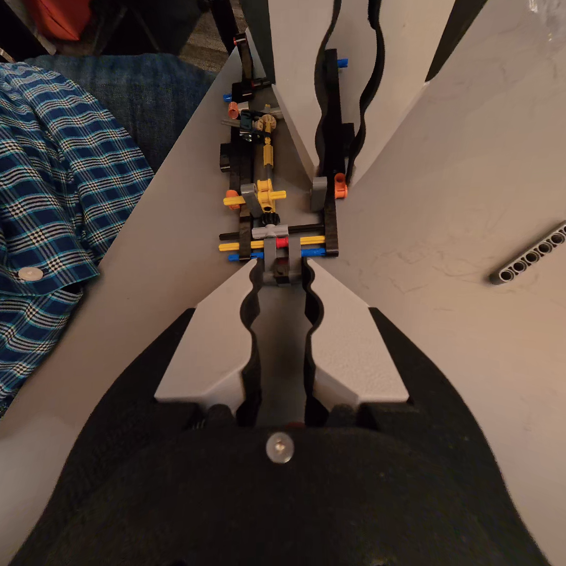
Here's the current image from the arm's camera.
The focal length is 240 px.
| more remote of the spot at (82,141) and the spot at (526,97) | The spot at (82,141) |
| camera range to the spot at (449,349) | 13.2 cm |
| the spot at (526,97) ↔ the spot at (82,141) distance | 34.8 cm |
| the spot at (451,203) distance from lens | 14.8 cm |
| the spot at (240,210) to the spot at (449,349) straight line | 15.3 cm |
